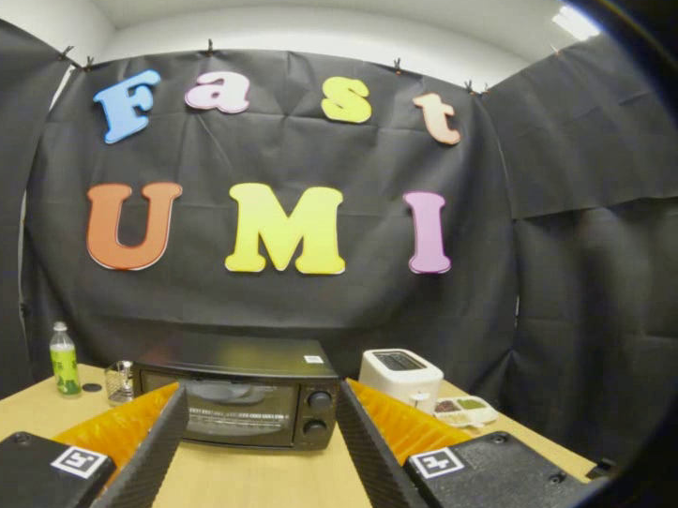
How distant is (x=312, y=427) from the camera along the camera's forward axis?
1.307 feet

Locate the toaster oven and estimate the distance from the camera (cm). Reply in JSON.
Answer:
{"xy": [244, 399], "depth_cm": 38.8}

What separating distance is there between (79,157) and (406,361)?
1201 mm

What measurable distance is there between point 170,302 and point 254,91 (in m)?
0.890

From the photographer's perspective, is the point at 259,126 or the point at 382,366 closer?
the point at 382,366

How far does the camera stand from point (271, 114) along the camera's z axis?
951 millimetres

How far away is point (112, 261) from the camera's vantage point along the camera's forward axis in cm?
70.2

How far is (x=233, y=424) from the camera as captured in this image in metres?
0.391

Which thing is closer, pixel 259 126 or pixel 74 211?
pixel 74 211

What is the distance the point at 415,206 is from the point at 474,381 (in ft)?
2.452

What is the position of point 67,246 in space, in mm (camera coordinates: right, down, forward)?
(-800, -47, 658)

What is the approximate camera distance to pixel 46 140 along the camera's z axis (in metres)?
0.641

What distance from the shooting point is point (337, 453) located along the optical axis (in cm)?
43.4

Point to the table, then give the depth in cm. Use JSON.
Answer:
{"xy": [267, 498], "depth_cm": 28.8}

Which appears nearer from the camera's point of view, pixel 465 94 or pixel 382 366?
pixel 382 366

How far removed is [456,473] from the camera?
5.8 centimetres

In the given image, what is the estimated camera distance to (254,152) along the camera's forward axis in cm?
91.8

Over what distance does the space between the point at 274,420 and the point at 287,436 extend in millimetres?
46

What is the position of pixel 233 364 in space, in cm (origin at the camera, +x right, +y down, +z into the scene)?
(-15.5, 19.4, 42.1)
